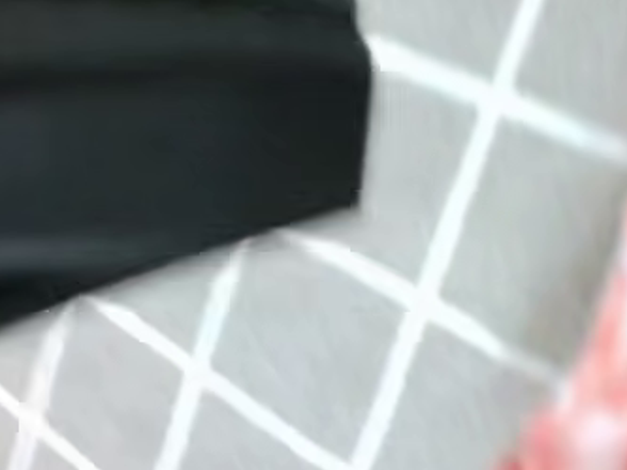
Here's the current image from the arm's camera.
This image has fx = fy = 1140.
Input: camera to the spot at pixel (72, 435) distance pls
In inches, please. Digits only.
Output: 10.8
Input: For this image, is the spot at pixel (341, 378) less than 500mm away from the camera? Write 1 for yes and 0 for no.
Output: 1
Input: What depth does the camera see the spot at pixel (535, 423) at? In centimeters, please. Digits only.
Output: 18.5
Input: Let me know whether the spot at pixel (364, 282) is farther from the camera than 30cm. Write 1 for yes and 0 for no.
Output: 0
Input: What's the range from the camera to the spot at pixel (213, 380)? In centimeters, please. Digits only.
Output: 24.1
